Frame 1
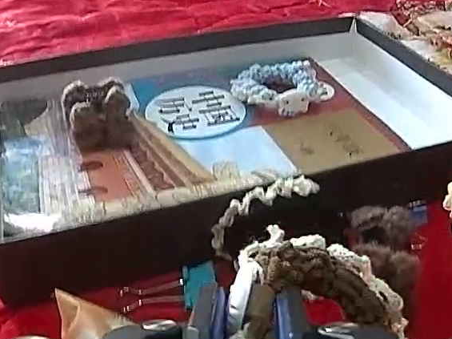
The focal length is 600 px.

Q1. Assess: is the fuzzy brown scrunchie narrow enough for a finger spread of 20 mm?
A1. no

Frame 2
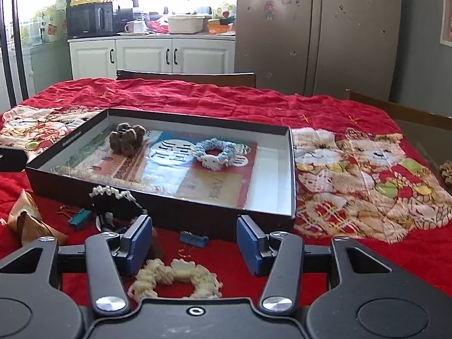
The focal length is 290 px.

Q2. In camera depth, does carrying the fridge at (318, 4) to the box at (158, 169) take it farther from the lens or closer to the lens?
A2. closer

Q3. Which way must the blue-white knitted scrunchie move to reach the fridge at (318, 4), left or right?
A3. right

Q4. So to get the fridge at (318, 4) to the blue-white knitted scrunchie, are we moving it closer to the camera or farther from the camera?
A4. closer

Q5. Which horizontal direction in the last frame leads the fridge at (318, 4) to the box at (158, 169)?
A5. left

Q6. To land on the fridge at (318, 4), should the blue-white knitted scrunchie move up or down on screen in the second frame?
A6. up

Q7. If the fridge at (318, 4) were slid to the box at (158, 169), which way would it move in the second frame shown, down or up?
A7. down

